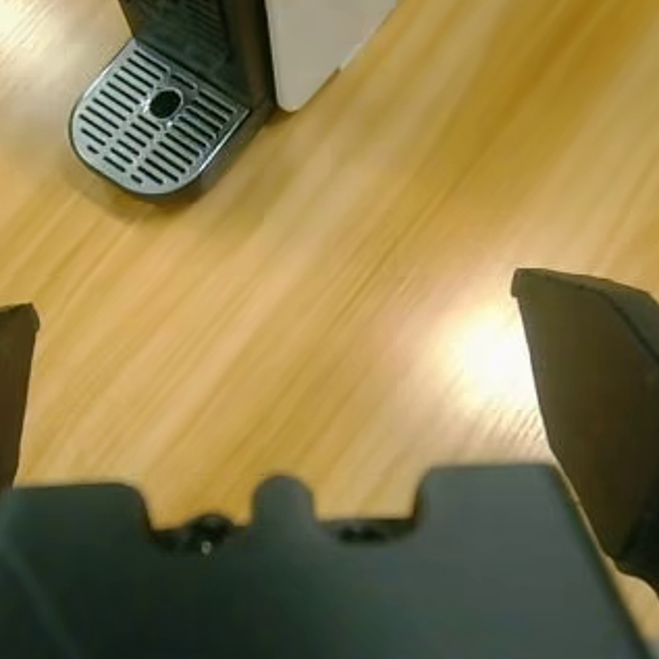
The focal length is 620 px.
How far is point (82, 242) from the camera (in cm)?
34.5
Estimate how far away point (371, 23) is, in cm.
35.6
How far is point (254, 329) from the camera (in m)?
0.326
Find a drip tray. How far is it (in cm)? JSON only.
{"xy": [150, 127], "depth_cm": 33.0}
